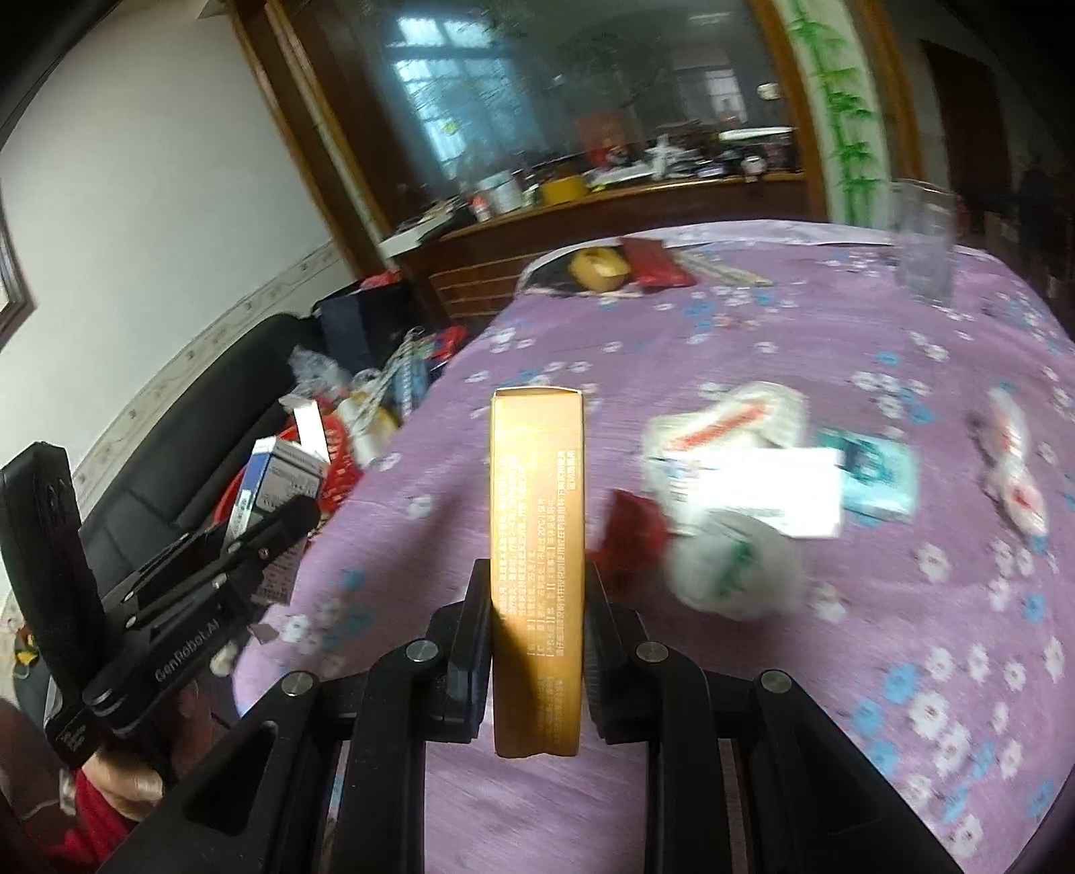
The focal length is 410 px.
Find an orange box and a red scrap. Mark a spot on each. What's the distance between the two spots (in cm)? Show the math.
Orange box: pixel (538, 532), depth ≈ 10.0 cm
Red scrap: pixel (632, 532), depth ≈ 20.1 cm
Difference in the image plane ≈ 5.2 cm
Depth difference = 20.1 - 10.0 = 10.1 cm
Straight-line distance = sqrt(difference in the image plane^2 + depth difference^2) = sqrt(5.2^2 + 10.1^2) = 11.4 cm
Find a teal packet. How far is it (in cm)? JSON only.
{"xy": [881, 478], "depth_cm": 18.0}
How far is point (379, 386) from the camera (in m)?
1.08
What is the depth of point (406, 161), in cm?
111.1
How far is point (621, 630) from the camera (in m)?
0.09
